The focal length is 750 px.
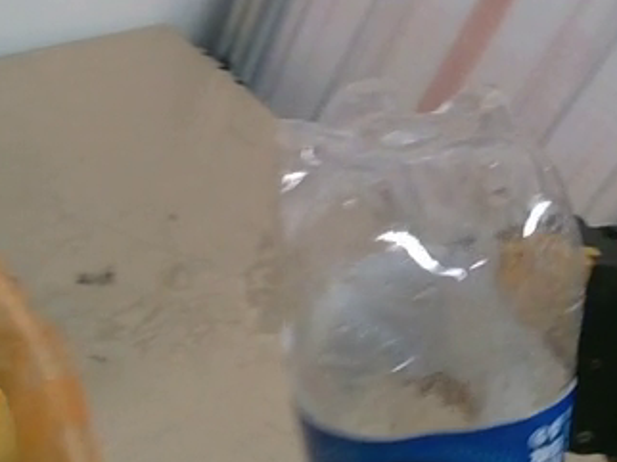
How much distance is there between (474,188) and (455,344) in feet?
0.087

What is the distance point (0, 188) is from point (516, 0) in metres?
0.503

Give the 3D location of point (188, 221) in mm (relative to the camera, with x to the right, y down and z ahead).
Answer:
(-106, -10, 677)

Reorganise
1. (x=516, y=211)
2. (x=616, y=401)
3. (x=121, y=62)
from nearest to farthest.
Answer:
(x=516, y=211) → (x=616, y=401) → (x=121, y=62)

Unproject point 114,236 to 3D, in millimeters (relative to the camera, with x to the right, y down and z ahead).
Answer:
(-161, 3, 632)

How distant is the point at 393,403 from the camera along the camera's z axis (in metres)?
0.130

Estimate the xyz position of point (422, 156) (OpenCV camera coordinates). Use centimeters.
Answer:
(2.0, -1.3, 13.1)

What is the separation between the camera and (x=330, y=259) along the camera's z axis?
126 mm

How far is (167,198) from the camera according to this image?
0.687m

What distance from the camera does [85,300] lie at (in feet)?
1.900

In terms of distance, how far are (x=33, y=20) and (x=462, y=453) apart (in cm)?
72.4

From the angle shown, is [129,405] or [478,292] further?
[129,405]

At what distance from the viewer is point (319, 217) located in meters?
0.128

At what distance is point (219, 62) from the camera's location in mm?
938

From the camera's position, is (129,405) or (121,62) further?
(121,62)

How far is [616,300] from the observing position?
6.96 inches

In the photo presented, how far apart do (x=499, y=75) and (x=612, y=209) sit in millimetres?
174

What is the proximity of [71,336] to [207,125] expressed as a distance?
30.5cm

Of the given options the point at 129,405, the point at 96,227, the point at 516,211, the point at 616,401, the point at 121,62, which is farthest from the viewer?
the point at 121,62

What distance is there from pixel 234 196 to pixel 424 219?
0.606 m

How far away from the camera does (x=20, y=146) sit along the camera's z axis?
66.1 cm

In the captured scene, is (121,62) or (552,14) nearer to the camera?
(552,14)

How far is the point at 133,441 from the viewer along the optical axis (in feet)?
1.694
